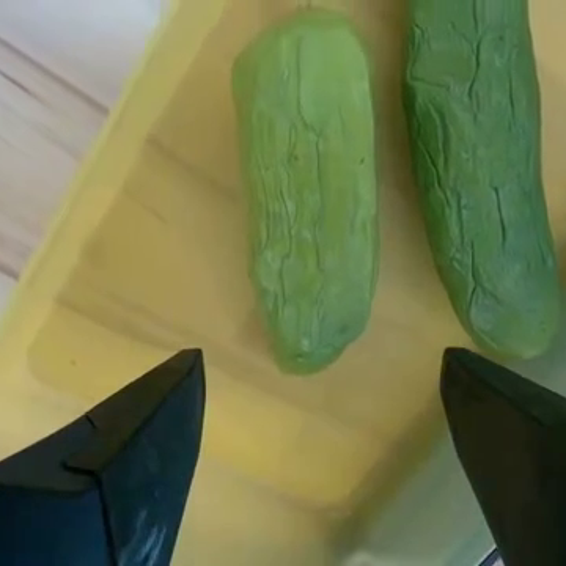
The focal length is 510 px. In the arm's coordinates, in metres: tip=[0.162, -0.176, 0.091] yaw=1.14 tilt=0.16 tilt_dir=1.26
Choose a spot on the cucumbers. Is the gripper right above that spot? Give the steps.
Cucumbers: pixel (310, 222)
Spot straight below the gripper: (279, 278)
Gap right in the image ~ 0.009 m
Gap up in the image ~ 0.018 m
Image right, in the arm's axes = (cos(yaw), sin(yaw)) = (cos(1.14), sin(1.14)) = (0.418, 0.909)
Image up, in the arm's axes = (-sin(yaw), cos(yaw)) = (-0.909, 0.418)
Move = gap right * image right + gap up * image up = 0.009 * (0.418, 0.909) + 0.018 * (-0.909, 0.418) = (-0.013, 0.016) m
Target = tip + move = (0.162, -0.176) + (-0.013, 0.016) = (0.149, -0.160) m
Distance to move = sqrt((-0.013)**2 + 0.016**2) = 0.021 m
Lined up (within 0.02 m)? 0.021 >= 0.02, so no
